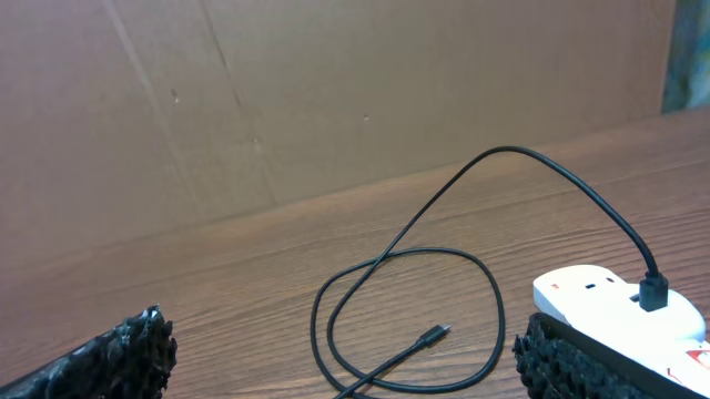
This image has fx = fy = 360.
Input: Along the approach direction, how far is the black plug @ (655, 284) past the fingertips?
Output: 9.7 centimeters
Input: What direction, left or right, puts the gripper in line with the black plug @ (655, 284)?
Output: Right
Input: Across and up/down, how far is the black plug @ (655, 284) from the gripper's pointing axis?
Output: 17.5 centimeters right / 6.0 centimeters down
